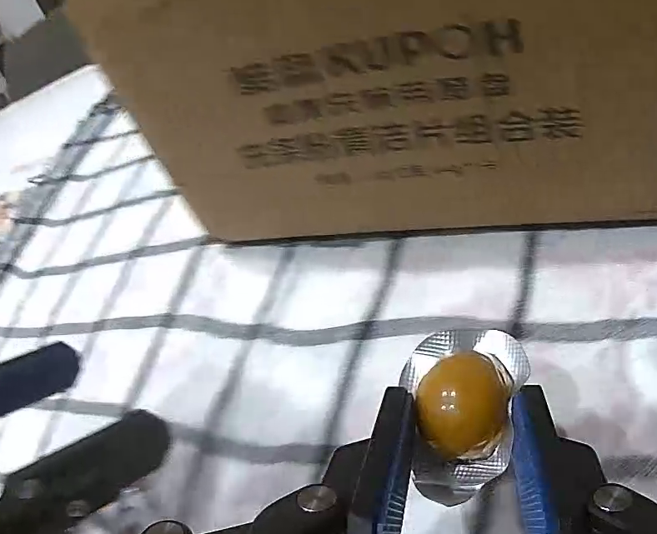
Prompt: What is the true 3D distance from the spot at pixel (338, 442) to the foil-backed orange snack capsule seen at (461, 407)? (Unit: centimetres)
Response: ~8.2 centimetres

Prompt: How do the foil-backed orange snack capsule seen at (461, 407) and the spot at pixel (338, 442) compare, which is closer to the camera?
Response: Pretty sure it's the foil-backed orange snack capsule seen at (461, 407).

Prompt: Measure the straight-line distance from the spot at pixel (294, 122) to the spot at pixel (67, 261). (Unit: centimetres)
Response: Roughly 25.5 centimetres.

Prompt: Check whether the distance from the camera to the spot at pixel (108, 479) is below 5.1 centimetres. (yes/no)
Response: no

